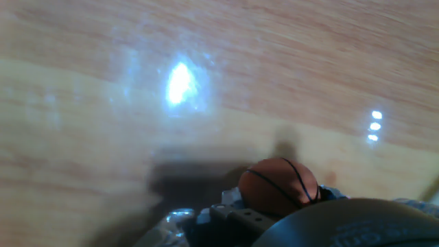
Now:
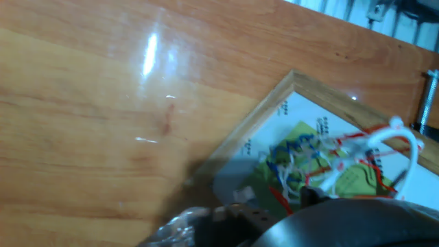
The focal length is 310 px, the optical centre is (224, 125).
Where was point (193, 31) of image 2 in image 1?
[360, 60]
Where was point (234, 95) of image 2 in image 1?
[420, 154]
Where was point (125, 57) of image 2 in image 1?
[263, 106]
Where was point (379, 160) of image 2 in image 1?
out of view
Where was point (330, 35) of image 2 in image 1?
out of view
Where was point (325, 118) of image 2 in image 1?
out of view
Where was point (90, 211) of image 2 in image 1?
out of view
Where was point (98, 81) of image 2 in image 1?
[225, 146]
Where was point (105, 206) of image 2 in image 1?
out of view
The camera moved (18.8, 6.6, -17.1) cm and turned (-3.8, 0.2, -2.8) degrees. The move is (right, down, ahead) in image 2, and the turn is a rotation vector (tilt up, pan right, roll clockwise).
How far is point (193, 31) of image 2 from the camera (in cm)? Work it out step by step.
Match in image 1: (360, 60)
Lens distortion: small
With the camera's turn undone = (360, 60) rotated by (3.8, -0.2, 2.8) degrees = (364, 45)
Shift in x = 364 − 193 = 171 px
Pixels from centre = 364 − 224 = 140 px
Depth = (focal length × move right − pixels from centre × move ahead) / shift = (310 × 18.8 − 140 × (-17.1)) / 171 = (5828 − (-2394)) / 171 = 8222 / 171 = 48.1 cm
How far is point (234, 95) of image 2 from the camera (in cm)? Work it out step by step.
Match in image 1: (420, 154)
Lens distortion: small
With the camera's turn undone = (420, 154) rotated by (3.8, -0.2, 2.8) degrees = (416, 143)
Shift in x = 416 − 234 = 182 px
Pixels from centre = 416 − 224 = 192 px
Depth = (focal length × move right − pixels from centre × move ahead) / shift = (310 × 18.8 − 192 × (-17.1)) / 182 = (5828 − (-3283.2)) / 182 = 9111.2 / 182 = 50.1 cm
